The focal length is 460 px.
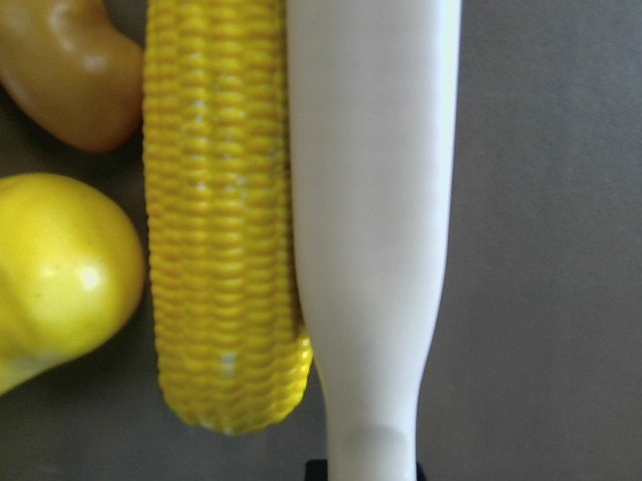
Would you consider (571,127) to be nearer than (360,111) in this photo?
No

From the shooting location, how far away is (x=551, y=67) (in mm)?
156

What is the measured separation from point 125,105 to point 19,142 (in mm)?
48

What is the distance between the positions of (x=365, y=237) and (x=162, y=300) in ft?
0.20

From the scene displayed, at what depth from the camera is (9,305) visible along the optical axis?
0.396ft

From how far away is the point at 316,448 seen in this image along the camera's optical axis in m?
0.19

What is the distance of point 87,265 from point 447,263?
12.0 centimetres

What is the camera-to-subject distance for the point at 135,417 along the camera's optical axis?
0.18 m

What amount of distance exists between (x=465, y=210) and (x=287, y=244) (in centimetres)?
8.1

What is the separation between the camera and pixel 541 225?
17.0cm

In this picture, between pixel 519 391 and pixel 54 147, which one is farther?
pixel 519 391

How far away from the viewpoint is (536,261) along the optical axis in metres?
0.17

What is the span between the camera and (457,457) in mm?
196

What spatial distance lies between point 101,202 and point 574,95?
0.16m

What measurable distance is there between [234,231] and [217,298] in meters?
0.02

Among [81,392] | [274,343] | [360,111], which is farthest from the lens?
[81,392]

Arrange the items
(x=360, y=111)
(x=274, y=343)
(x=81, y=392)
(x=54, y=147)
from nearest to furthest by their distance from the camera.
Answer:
(x=360, y=111)
(x=274, y=343)
(x=54, y=147)
(x=81, y=392)

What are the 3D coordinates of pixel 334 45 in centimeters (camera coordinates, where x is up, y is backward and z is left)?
(3.8, -9.2, -0.2)

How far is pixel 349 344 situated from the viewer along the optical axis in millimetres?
101

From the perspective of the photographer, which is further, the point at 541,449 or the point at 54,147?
the point at 541,449

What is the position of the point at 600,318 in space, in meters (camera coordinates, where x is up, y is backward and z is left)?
(-0.031, -0.182, -0.109)

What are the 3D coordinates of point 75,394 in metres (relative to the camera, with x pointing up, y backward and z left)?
(-0.060, -0.177, 0.095)

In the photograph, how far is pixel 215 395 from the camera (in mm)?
120
